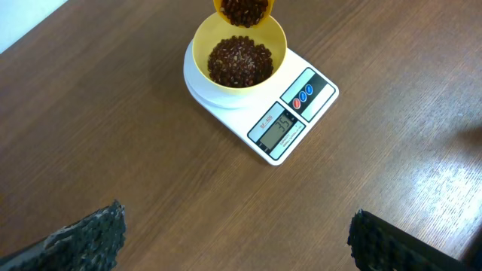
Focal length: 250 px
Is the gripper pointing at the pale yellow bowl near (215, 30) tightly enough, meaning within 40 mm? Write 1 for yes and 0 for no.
0

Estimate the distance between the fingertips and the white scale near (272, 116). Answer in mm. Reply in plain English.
approx 264 mm

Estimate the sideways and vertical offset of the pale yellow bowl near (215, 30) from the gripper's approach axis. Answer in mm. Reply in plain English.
Go 36 mm left and 55 mm up.

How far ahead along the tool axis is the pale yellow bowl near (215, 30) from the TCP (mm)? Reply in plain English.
294 mm ahead.

